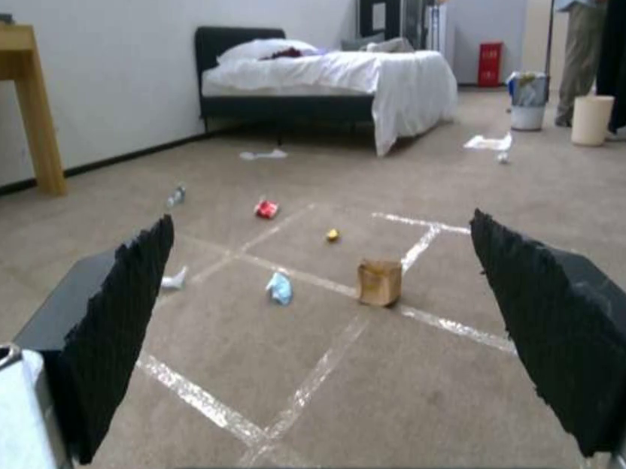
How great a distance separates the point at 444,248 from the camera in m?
1.412

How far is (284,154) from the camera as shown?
9.627 ft

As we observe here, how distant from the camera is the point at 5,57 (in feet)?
7.086

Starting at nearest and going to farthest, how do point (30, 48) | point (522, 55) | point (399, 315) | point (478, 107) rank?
point (399, 315) < point (30, 48) < point (478, 107) < point (522, 55)

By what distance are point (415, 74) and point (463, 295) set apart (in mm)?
2154

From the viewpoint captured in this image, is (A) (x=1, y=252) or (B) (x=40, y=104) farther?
(B) (x=40, y=104)

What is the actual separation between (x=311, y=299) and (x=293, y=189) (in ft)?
3.462

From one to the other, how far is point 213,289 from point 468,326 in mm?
798

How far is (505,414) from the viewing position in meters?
0.778

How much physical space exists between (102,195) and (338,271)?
1.738 m

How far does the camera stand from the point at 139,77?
309.5cm

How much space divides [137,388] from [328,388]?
463mm

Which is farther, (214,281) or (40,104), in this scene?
(40,104)

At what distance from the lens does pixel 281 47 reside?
11.865ft

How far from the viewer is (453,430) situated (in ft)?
2.458

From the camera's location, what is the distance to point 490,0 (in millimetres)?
6043

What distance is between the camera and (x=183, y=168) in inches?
108.20

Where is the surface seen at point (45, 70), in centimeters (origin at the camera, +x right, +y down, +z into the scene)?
(-192.3, -88.7, 250.9)

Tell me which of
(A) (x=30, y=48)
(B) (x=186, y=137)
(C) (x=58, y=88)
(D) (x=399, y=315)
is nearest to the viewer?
(D) (x=399, y=315)

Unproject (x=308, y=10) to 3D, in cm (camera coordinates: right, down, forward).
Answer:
(-7.3, -231.0, 497.8)

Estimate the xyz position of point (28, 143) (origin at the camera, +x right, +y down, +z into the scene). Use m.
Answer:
(-2.022, -0.483, 2.475)

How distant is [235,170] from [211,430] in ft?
6.416

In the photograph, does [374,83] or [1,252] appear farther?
[374,83]
